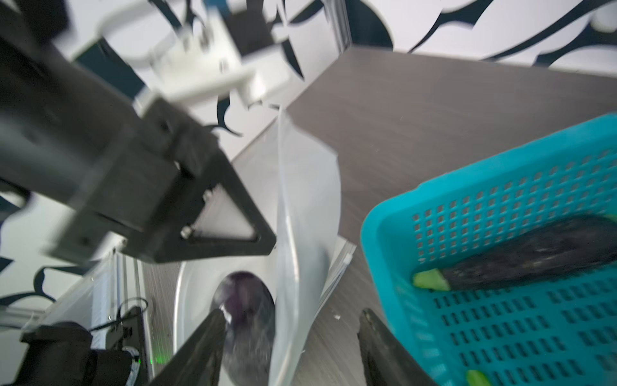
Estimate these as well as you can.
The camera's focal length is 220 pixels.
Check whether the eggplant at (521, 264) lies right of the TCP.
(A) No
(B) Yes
(B) Yes
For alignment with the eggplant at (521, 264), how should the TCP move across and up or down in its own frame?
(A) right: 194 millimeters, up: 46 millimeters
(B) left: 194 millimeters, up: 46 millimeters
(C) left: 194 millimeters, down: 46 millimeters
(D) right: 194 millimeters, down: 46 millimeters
(D) right: 194 millimeters, down: 46 millimeters
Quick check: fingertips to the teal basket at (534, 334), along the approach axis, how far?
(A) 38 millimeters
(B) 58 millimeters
(B) 58 millimeters
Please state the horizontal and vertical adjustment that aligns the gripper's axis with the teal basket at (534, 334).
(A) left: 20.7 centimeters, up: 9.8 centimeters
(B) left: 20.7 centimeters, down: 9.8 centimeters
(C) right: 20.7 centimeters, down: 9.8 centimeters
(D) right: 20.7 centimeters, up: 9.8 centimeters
(C) right: 20.7 centimeters, down: 9.8 centimeters
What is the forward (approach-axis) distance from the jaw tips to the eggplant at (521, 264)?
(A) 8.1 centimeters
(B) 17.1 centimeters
(A) 8.1 centimeters
